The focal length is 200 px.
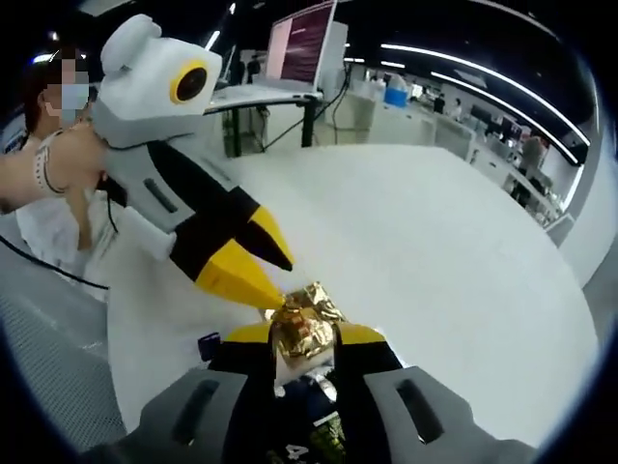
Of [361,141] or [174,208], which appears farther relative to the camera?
[361,141]

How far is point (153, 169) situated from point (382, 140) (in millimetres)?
2880

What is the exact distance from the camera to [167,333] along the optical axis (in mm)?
136

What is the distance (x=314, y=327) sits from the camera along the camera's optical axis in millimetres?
163

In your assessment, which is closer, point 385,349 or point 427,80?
point 385,349

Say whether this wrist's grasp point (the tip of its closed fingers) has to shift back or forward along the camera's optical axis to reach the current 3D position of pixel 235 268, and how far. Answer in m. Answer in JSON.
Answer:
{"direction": "back", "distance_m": 0.033}

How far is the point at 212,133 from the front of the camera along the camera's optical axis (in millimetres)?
1400

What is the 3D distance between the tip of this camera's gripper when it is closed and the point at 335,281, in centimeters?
7.6

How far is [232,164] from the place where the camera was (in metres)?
0.37

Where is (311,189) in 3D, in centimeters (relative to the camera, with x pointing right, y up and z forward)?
(0.8, 6.9, 32.3)

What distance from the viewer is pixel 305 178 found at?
0.35 metres

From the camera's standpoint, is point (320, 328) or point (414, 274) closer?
point (320, 328)

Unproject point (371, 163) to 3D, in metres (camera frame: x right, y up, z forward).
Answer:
(0.149, 0.159, 0.435)

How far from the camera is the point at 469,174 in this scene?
1.824 feet

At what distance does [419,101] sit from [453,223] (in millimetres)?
5561

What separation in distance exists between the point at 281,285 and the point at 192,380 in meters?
0.14

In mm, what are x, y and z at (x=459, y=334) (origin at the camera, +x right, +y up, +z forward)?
(165, -109, 155)

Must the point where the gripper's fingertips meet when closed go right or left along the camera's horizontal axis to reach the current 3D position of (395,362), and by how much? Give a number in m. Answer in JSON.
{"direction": "right", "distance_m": 0.025}

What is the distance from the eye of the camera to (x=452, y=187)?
1.402 ft

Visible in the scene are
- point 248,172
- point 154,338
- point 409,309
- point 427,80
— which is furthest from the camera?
point 427,80

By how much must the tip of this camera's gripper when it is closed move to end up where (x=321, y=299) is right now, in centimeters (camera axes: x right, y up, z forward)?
(0.3, -0.6, 5.7)

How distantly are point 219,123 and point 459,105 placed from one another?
535.0 cm

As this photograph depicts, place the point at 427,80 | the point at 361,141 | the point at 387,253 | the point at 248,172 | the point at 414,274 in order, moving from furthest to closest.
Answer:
the point at 427,80 > the point at 361,141 > the point at 248,172 > the point at 387,253 > the point at 414,274

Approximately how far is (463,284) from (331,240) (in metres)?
0.19

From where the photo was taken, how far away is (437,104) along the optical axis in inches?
145.06

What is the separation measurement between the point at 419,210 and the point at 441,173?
0.29 m

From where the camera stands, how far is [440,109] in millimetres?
3734
